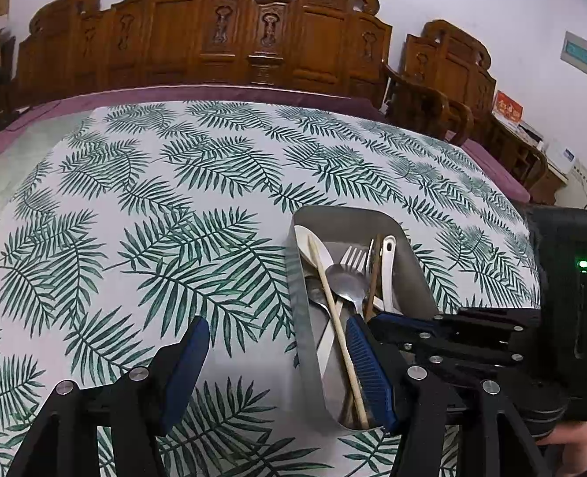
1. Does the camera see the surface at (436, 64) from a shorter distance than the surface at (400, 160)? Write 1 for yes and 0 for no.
0
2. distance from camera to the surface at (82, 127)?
~44.2 cm
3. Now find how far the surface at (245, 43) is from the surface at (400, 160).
~97.3 cm
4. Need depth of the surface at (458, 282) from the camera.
~31.6 cm
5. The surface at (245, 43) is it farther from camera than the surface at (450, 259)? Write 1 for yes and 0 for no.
1
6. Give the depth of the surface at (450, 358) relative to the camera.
~11.5 cm
